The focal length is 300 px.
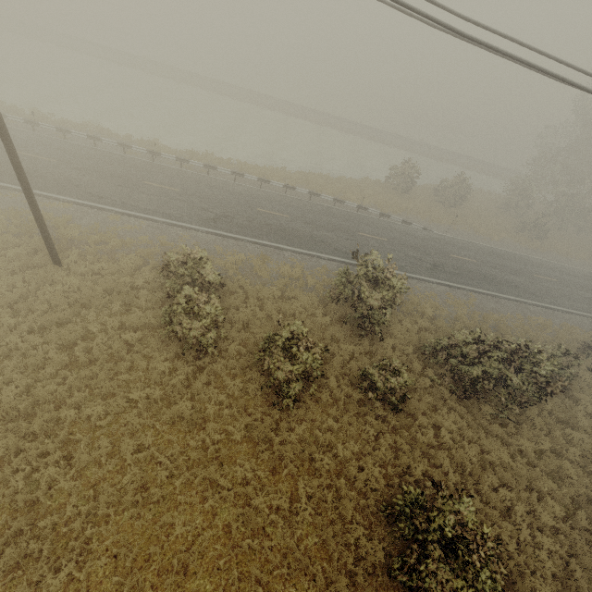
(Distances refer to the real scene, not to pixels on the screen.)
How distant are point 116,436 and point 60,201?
13830 mm

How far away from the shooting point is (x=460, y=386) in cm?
1306

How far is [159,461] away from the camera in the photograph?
8773 millimetres

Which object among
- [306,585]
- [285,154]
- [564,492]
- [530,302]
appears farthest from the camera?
[285,154]

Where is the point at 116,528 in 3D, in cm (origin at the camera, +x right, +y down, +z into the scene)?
(-456, 589, 750)

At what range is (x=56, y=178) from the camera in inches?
675

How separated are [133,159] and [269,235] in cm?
1205

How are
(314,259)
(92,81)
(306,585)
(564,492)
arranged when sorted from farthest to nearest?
(92,81) → (314,259) → (564,492) → (306,585)

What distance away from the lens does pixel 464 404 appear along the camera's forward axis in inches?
508

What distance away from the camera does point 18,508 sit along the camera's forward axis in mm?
7344

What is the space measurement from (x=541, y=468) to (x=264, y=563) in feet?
36.1

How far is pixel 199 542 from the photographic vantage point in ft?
24.8

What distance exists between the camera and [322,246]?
18.9 m

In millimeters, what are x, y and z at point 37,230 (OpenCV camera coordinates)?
(-12126, -3059, 13883)

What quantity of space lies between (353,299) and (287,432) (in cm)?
593

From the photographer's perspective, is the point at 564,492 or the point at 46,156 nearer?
the point at 564,492

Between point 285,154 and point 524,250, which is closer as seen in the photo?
point 524,250

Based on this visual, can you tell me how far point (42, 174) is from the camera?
1706cm

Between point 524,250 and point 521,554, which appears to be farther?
point 524,250

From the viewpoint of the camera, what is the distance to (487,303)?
19.2 metres

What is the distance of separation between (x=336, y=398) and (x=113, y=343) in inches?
344
